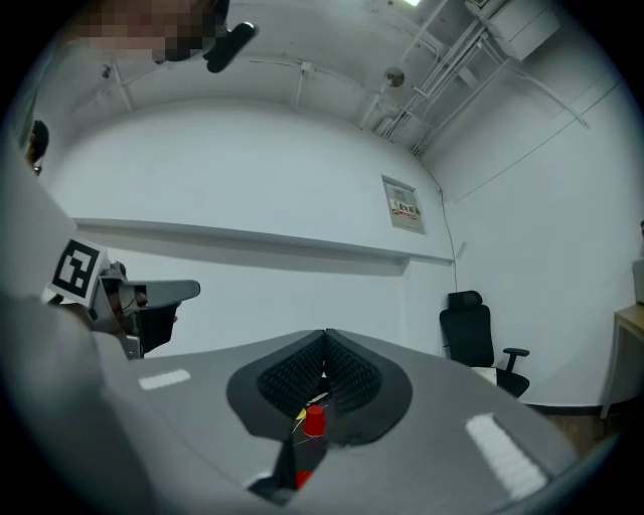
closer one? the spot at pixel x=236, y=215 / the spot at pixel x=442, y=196 The spot at pixel x=236, y=215
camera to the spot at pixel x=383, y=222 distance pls 3.5 feet
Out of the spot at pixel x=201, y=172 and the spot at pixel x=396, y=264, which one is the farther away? The spot at pixel x=396, y=264
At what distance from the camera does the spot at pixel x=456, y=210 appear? 4.3 feet
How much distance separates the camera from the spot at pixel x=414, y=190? 4.7 feet
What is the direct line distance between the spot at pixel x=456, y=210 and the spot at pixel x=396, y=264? 3.3 feet
